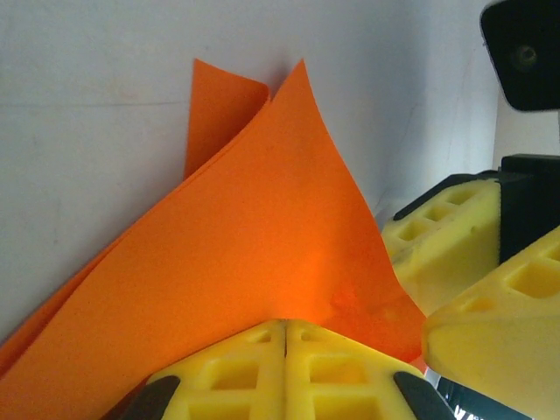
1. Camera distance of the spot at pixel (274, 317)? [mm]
97 mm.
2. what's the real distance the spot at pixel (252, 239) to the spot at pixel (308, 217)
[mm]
23 mm.
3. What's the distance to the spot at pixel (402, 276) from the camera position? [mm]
117 mm.
